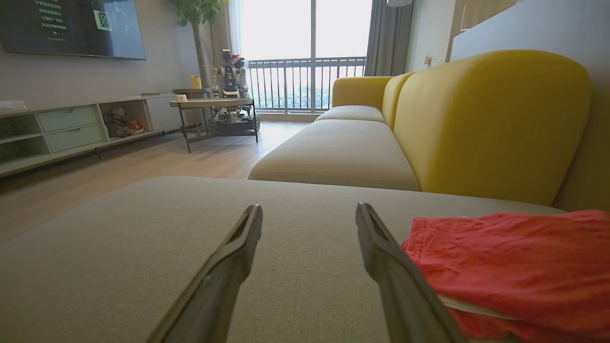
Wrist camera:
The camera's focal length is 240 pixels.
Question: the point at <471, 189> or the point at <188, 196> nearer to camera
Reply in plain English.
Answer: From the camera's viewpoint, the closer of the point at <471, 189> and the point at <188, 196> is the point at <188, 196>.

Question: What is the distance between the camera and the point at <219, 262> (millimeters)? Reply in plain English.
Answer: Along the camera's viewing axis, the point at <219, 262> is 77 mm out.

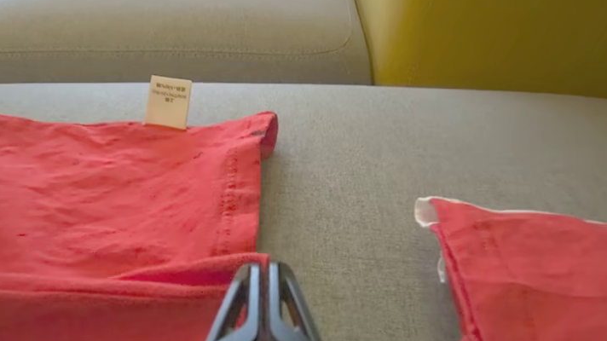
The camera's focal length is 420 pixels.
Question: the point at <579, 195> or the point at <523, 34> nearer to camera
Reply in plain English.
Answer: From the camera's viewpoint, the closer of the point at <579, 195> and the point at <523, 34> is the point at <579, 195>.

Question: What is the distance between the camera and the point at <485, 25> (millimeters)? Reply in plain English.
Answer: Along the camera's viewing axis, the point at <485, 25> is 475 mm out.

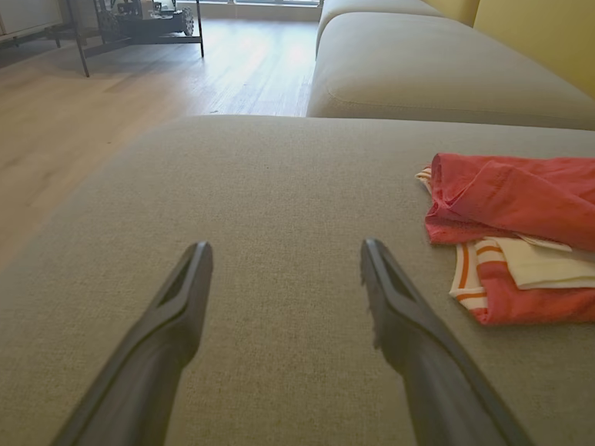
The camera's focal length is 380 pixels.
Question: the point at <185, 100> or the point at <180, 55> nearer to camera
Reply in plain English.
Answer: From the camera's viewpoint, the closer of the point at <185, 100> and the point at <180, 55> is the point at <185, 100>.

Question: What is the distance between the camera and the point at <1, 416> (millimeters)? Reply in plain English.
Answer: Along the camera's viewing axis, the point at <1, 416> is 188 mm out.

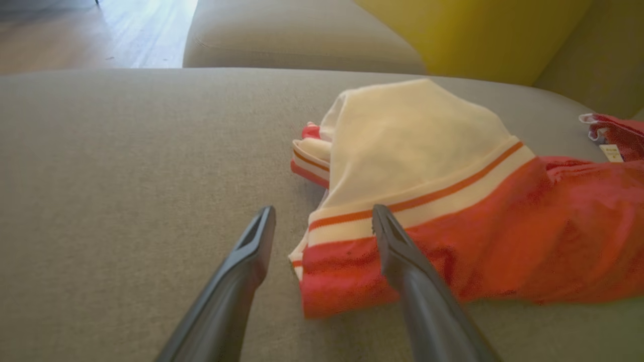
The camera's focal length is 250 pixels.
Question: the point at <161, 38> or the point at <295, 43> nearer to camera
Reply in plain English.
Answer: From the camera's viewpoint, the closer of the point at <161, 38> and the point at <295, 43> is the point at <295, 43>.

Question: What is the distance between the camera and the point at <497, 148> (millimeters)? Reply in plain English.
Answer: Along the camera's viewing axis, the point at <497, 148> is 131 mm out.

